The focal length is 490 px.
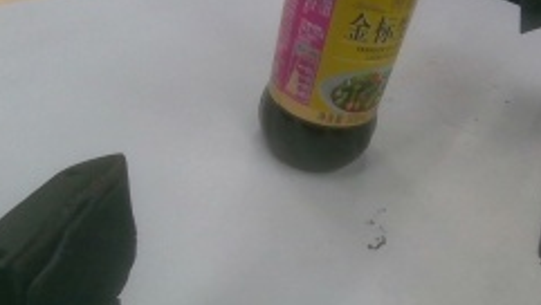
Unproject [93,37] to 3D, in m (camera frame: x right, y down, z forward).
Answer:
(-0.119, -0.078, 0.332)

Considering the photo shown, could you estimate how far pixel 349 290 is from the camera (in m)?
0.213

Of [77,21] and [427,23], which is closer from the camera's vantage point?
[77,21]

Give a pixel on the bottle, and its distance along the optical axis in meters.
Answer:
(337, 23), 0.207 meters

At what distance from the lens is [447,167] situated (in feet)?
0.961

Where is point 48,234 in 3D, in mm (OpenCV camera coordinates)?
(-30, 11, 67)

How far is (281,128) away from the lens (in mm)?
252

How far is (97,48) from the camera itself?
32.2 cm

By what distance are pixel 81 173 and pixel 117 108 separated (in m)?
0.204

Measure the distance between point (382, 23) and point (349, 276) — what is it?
113 millimetres

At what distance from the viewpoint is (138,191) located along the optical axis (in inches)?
9.26

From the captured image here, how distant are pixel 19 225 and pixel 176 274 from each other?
0.467ft

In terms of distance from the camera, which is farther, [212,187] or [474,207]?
[474,207]

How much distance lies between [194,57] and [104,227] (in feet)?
0.881

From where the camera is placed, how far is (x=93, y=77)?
29.7cm

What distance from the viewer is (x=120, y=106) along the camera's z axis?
11.03 inches

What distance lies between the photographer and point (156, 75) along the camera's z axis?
31.0 cm

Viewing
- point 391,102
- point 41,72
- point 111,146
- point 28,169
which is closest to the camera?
point 28,169
